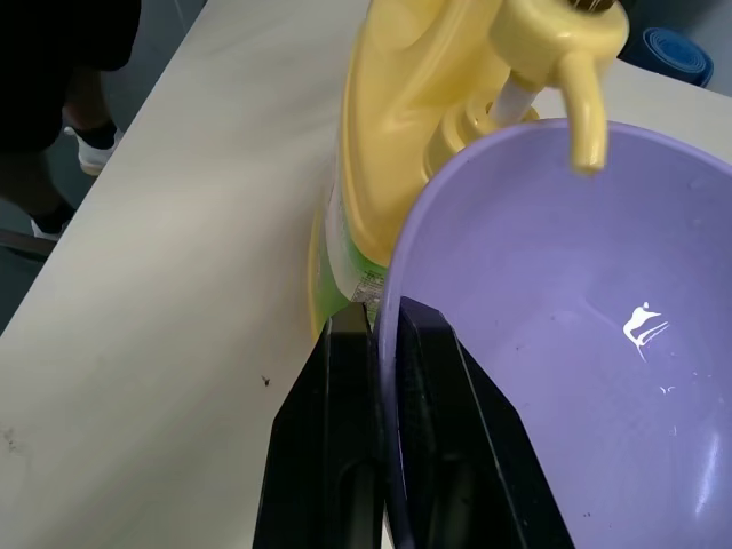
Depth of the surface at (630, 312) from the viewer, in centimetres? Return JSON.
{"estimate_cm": 14.3}
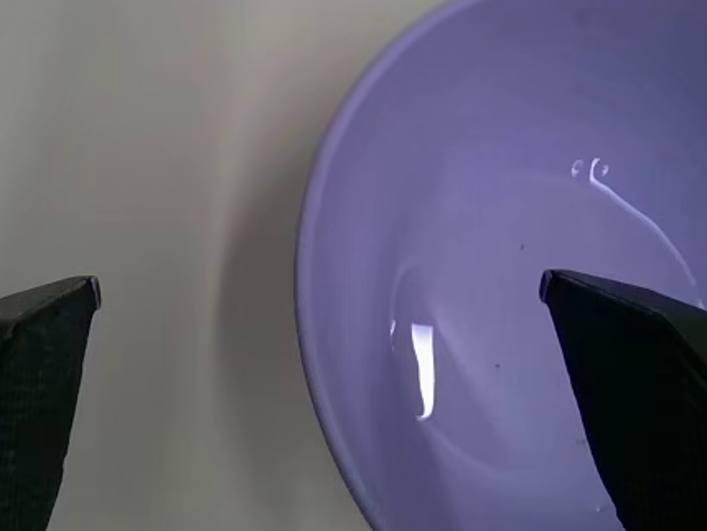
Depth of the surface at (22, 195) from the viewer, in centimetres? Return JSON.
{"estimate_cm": 15.6}
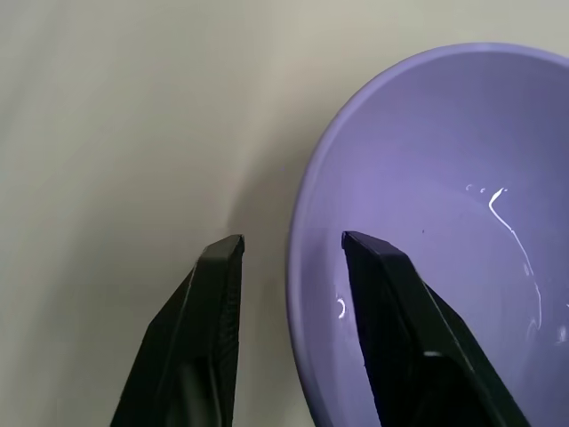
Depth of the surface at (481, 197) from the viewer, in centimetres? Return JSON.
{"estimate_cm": 13.0}
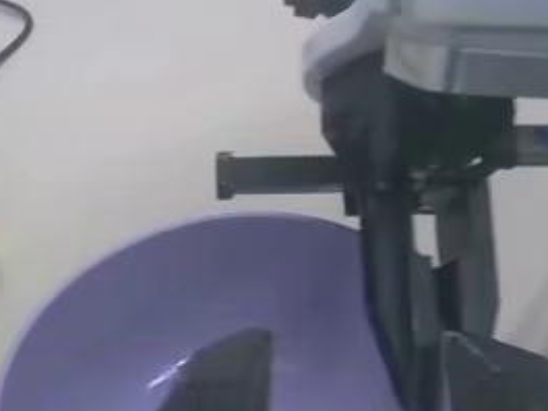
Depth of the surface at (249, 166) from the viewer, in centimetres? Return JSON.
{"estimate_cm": 27.8}
